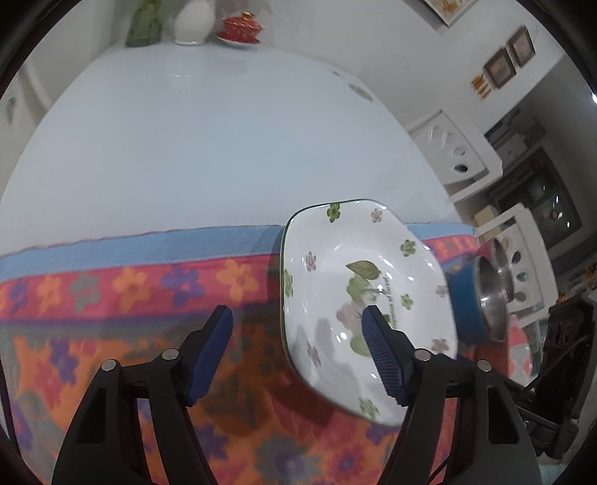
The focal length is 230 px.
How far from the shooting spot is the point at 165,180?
168 mm

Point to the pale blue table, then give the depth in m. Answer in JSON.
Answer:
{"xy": [205, 142], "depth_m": 0.206}

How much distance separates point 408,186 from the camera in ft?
1.137

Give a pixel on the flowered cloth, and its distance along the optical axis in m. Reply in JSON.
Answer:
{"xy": [131, 299], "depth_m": 0.116}

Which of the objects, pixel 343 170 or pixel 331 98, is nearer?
pixel 343 170

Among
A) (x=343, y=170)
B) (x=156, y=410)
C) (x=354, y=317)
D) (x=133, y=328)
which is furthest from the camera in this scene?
(x=343, y=170)

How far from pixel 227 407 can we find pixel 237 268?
96 millimetres

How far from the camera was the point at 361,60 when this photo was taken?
1.835 ft

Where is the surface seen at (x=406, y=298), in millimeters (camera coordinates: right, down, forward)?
(112, 50, 210)

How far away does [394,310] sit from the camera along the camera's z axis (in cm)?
19.6

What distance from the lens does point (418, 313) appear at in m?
0.203

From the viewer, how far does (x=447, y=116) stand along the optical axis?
1.969ft

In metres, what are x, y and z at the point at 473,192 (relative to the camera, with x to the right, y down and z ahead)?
(0.563, -0.180, 0.552)

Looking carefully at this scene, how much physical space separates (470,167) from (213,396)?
33.17 inches

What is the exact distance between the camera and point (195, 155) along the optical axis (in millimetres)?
193

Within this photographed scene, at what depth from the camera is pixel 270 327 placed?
148 millimetres

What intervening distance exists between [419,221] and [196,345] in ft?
1.081

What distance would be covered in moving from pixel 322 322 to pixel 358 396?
6.0 centimetres

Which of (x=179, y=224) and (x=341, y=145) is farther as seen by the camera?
(x=341, y=145)
